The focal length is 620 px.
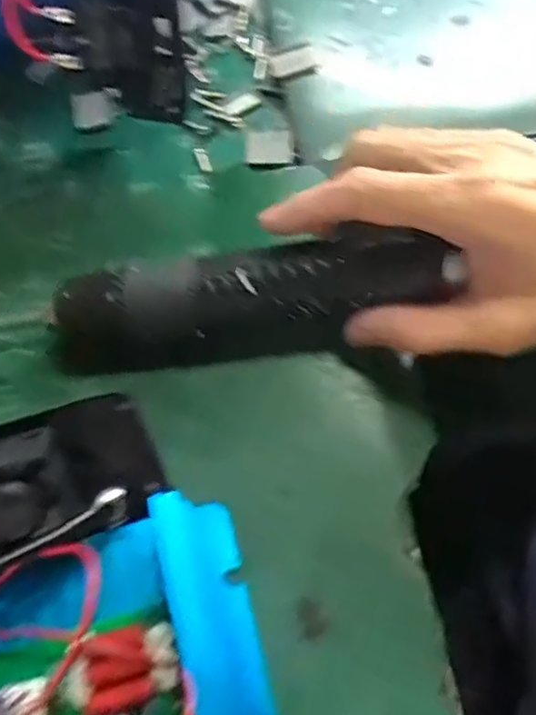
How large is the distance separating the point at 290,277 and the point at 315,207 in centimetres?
3.2

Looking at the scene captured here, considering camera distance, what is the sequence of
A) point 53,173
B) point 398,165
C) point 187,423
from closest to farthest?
point 398,165
point 187,423
point 53,173

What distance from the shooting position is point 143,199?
0.307 metres

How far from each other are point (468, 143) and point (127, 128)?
180 millimetres

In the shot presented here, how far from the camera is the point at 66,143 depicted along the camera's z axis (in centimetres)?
31.9

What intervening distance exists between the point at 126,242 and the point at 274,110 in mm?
106

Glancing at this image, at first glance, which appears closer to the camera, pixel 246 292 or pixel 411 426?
pixel 246 292

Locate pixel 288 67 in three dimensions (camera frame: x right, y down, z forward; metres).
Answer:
(0.011, -0.155, 0.321)

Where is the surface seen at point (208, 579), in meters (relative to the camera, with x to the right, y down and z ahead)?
(-0.023, 0.085, 0.249)

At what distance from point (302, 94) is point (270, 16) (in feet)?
0.189

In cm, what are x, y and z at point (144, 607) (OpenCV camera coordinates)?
(-4.5, 9.1, 24.0)

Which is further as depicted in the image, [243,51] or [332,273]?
[243,51]

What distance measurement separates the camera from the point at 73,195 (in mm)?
309

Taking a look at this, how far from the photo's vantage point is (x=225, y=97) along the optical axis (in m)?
0.325

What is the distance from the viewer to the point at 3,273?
11.76 inches

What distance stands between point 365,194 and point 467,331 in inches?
2.54

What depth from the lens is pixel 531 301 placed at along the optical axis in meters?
0.224

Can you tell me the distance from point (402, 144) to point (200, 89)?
142mm

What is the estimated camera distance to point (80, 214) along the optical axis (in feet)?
0.998

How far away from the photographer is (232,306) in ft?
0.833

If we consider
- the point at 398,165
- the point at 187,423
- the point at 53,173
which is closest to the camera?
the point at 398,165

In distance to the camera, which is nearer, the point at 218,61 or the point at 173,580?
the point at 173,580

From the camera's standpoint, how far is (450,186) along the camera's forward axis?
0.209 m
